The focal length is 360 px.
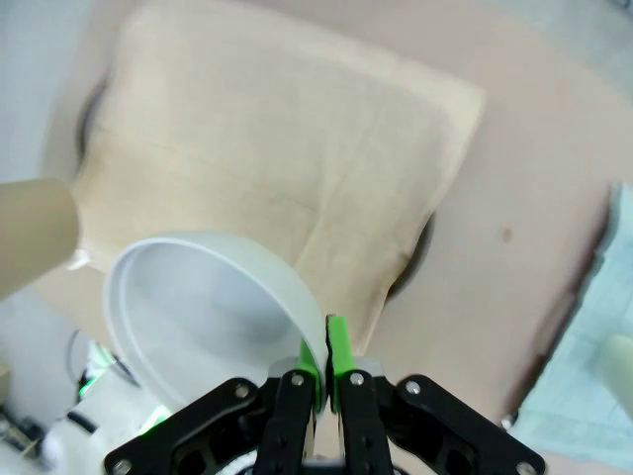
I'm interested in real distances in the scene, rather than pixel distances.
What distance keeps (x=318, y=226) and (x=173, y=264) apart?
0.225m

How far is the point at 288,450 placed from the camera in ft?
0.260

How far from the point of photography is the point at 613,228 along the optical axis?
1.047ft

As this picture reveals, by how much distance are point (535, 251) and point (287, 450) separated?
374 mm

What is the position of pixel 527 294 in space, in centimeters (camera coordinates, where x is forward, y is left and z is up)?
(36.3, -23.7, -5.7)

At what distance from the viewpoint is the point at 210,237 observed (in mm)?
129

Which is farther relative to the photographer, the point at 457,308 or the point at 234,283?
the point at 457,308

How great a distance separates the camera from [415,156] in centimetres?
34.9

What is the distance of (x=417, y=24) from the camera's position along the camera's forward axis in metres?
0.328

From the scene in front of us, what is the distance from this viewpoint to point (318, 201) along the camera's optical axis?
14.26 inches

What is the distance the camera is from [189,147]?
1.213 ft

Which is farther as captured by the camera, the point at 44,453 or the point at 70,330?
the point at 70,330

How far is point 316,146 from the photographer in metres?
0.358

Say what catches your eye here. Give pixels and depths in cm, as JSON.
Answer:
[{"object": "mat", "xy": [276, 178], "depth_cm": 36.5}, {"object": "bowl", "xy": [199, 317], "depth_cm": 16.6}]

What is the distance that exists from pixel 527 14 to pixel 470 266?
0.310 metres

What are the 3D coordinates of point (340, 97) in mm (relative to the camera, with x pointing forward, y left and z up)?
(347, -20, 151)

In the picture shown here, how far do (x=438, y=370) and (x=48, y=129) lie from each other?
61.6cm

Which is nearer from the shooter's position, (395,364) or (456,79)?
(456,79)
